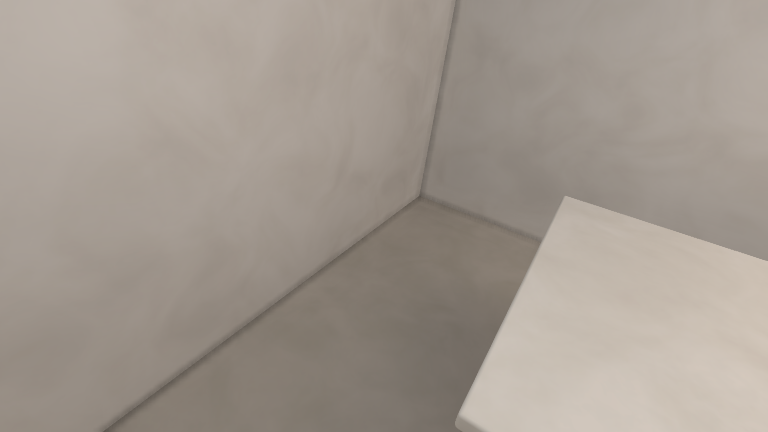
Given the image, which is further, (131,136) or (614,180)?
(614,180)

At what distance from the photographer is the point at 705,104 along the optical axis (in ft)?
6.41

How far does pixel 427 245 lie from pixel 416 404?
115.6 cm

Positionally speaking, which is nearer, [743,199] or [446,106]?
[743,199]

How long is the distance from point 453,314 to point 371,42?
1446mm

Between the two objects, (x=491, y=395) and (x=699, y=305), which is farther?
(x=699, y=305)

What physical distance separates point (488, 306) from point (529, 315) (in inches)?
43.39

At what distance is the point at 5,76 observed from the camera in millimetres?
781

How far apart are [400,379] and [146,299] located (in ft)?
3.41

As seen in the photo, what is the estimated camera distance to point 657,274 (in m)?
1.26

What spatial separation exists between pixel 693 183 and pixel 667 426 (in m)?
1.87

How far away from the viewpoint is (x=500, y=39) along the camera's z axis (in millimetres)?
2352

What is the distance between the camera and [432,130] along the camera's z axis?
111.85 inches

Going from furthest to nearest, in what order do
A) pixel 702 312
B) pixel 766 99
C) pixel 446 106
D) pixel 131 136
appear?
pixel 446 106, pixel 766 99, pixel 702 312, pixel 131 136

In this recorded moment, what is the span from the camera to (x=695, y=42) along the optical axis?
1.88 meters

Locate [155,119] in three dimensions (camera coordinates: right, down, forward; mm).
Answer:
(-657, -278, 1073)

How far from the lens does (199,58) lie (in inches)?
44.00

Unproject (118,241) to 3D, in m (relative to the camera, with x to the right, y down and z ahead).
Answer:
(-0.790, 0.076, 1.110)

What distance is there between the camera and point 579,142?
2338mm

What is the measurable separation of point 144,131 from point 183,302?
66.6cm

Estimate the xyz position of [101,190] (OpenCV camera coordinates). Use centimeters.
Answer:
(-77.2, -7.0, 102.0)

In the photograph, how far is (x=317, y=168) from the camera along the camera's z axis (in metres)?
1.81

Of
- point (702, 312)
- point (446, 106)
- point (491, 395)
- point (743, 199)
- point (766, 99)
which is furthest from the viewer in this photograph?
point (446, 106)
